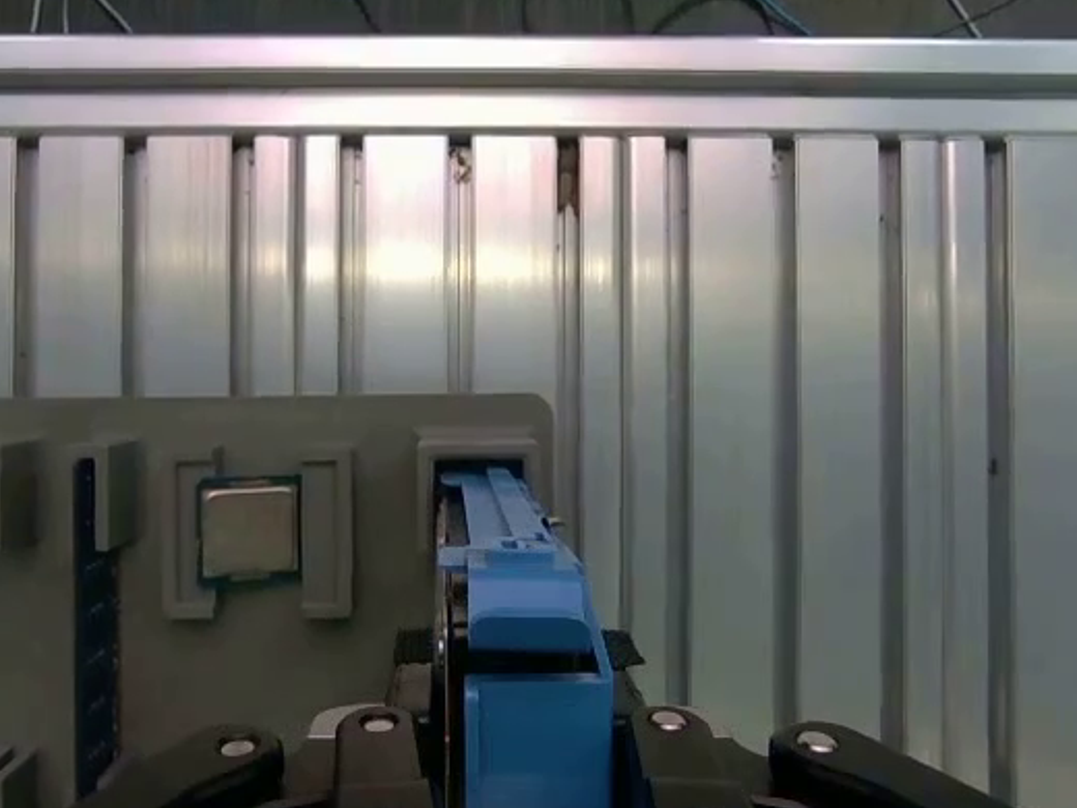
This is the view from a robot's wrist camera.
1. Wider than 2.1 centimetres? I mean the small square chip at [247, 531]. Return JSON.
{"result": true}
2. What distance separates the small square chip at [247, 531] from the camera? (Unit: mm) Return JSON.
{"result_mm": 281}
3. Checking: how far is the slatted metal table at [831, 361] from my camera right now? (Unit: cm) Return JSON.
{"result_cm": 30.3}
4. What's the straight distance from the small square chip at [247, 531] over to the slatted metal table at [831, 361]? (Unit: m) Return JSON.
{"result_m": 0.219}
